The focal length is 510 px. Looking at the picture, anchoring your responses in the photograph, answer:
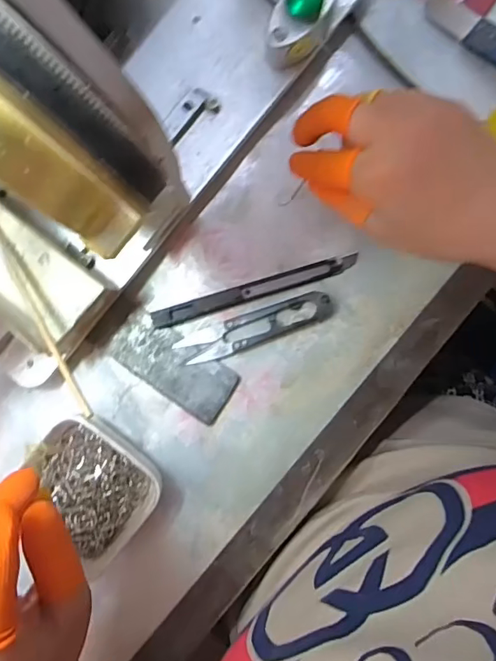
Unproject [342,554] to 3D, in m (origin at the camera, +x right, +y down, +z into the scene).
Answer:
(0.052, 0.125, 0.283)

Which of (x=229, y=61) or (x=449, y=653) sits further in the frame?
(x=229, y=61)

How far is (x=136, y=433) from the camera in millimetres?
336

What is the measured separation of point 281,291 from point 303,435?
0.095 meters

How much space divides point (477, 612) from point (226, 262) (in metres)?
0.231

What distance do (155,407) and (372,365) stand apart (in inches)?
5.70

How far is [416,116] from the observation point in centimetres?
25.3

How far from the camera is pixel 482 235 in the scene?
0.823ft

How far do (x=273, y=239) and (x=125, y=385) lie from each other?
138 millimetres

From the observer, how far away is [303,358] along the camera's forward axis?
33.2 cm

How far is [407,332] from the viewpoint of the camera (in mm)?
330

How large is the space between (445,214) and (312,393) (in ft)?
0.455

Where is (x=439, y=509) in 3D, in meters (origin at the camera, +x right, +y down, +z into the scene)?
(0.098, 0.092, 0.261)

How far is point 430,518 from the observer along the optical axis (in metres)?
0.259

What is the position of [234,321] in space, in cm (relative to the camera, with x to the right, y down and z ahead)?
(-0.9, -0.6, 33.2)

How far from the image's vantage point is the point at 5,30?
13.6 cm

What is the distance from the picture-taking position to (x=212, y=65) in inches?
12.44

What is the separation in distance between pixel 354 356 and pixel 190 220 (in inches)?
5.46

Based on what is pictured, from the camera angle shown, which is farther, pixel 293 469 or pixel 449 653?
pixel 293 469

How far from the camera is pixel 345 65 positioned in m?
0.332
